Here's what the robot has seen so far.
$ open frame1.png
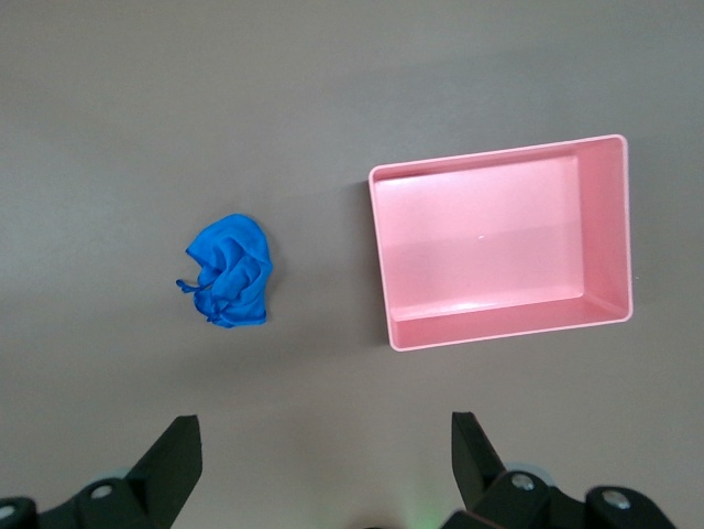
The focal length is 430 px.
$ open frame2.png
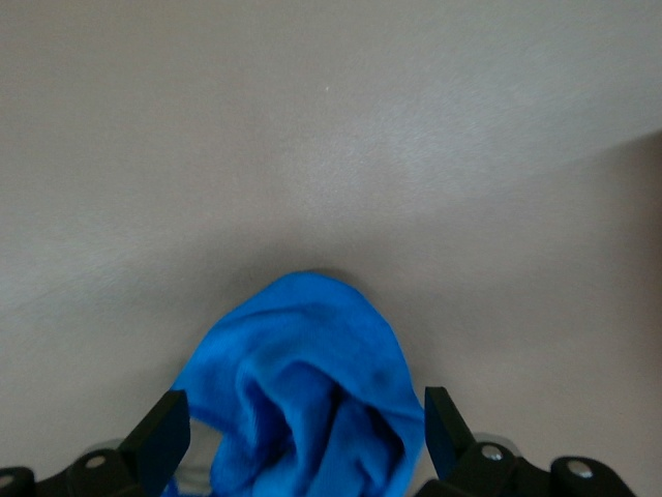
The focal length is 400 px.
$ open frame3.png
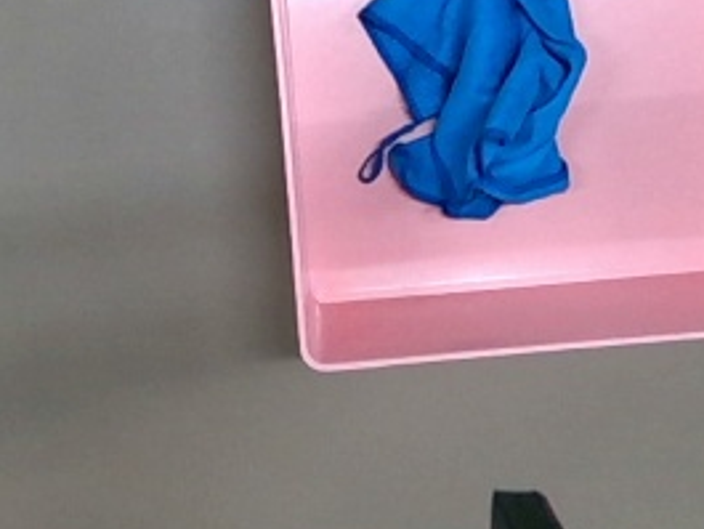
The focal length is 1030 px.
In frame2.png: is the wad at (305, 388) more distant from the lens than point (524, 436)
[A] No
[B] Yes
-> A
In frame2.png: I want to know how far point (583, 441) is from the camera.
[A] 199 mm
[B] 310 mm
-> A
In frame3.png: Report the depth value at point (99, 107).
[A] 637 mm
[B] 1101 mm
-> A
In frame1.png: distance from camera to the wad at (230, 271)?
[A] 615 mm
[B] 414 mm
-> A
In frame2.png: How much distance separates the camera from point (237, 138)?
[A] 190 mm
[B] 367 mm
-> A
